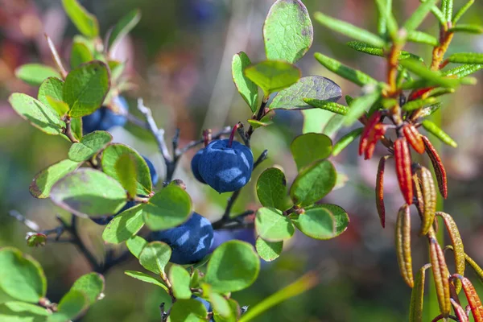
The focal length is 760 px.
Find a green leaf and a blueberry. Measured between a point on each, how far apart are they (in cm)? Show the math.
Green leaf: pixel (88, 193), depth ≈ 11.9 cm
Blueberry: pixel (187, 240), depth ≈ 13.8 cm
Difference across the image ≈ 1.7 cm
Depth difference = 13.8 - 11.9 = 1.9 cm
Total distance = √(difference across the image² + depth difference²) = √(1.7² + 1.9²) = 2.5 cm
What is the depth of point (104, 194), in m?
0.12
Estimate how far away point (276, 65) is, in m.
0.12
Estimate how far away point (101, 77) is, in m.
0.13
